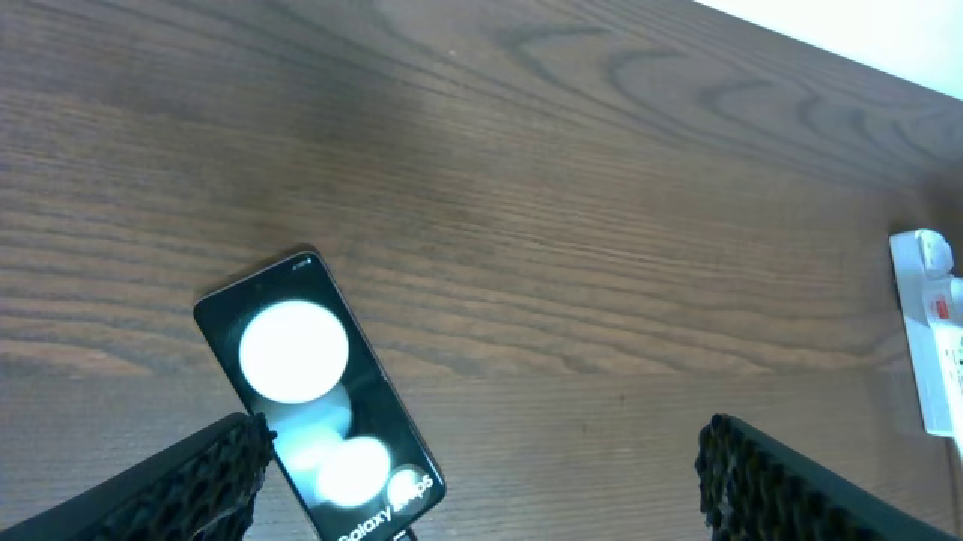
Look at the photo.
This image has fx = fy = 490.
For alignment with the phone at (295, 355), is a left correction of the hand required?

Yep.

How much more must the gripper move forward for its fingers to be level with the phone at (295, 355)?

14.6 centimetres.

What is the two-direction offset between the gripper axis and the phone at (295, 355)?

10.2 centimetres left / 8.5 centimetres down.

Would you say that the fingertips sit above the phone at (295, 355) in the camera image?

Nope.

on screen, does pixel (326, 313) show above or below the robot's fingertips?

Above.

